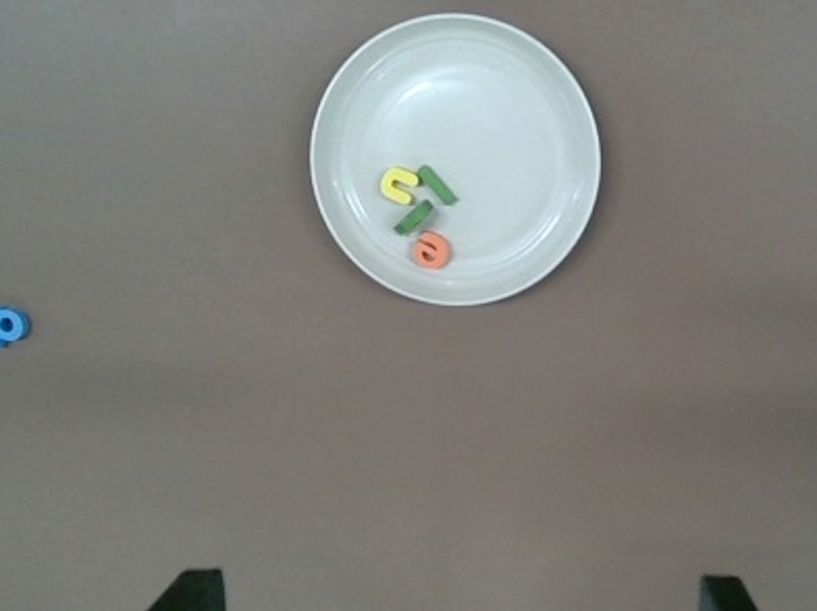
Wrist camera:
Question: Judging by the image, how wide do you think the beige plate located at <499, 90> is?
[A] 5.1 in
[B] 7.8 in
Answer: [B] 7.8 in

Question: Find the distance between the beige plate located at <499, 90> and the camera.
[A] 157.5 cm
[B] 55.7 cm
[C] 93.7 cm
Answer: [B] 55.7 cm

